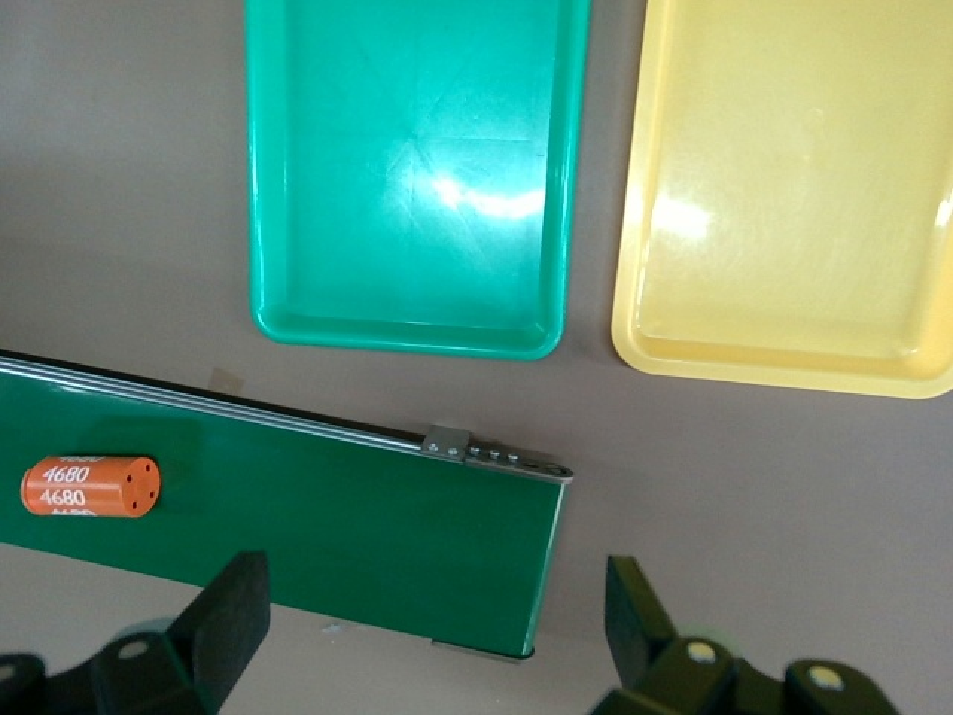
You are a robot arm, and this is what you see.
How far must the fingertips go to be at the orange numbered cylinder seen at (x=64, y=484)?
40.3 centimeters
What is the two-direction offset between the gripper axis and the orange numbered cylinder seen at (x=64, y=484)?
left 29.9 centimeters, down 6.4 centimeters
